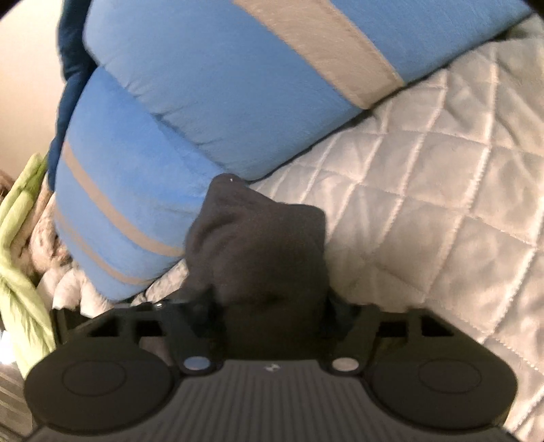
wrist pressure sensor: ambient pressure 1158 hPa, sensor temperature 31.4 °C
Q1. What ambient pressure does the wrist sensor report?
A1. The wrist sensor reports an ambient pressure of 1158 hPa.

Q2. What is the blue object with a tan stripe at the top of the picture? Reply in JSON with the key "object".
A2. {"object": "pillow"}

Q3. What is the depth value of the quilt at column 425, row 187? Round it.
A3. 12 centimeters

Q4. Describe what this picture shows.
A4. A gripper is reaching toward a dark, soft bundle lying on a pale quilted cover beside blue pillows with tan stripes.

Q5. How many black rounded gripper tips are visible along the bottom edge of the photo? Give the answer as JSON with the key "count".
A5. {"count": 2}

